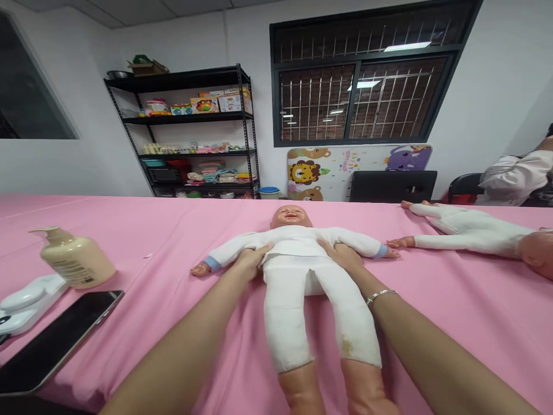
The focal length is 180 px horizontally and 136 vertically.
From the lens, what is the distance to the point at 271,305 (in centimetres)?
25.9

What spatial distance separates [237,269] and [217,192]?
2.234 metres

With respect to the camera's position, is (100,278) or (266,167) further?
(266,167)

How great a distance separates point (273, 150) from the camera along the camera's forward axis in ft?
7.186

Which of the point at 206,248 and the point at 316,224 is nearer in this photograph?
the point at 206,248

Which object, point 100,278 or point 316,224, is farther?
point 316,224

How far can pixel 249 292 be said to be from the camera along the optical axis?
0.343 m

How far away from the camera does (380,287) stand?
1.008 feet

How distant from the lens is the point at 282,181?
2309 millimetres

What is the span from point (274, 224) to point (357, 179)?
2.256m

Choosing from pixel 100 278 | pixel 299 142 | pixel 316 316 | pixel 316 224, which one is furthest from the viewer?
pixel 299 142

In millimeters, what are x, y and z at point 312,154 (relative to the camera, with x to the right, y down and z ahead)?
(426, -840, 2199)

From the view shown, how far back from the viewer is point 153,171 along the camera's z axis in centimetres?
241.1

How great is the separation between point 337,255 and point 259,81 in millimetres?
2414

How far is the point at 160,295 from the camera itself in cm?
34.0

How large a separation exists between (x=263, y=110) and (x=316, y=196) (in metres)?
1.453

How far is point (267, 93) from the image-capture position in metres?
1.926

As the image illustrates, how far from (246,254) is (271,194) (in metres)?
1.825

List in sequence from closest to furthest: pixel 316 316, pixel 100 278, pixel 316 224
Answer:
pixel 316 316 < pixel 100 278 < pixel 316 224

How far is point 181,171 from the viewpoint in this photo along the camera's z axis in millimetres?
2390

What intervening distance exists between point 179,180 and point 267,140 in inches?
53.38

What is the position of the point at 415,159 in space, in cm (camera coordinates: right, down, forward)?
(168.7, -77.5, 230.1)

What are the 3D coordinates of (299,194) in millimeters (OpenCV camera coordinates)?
(299, -229, 2396)
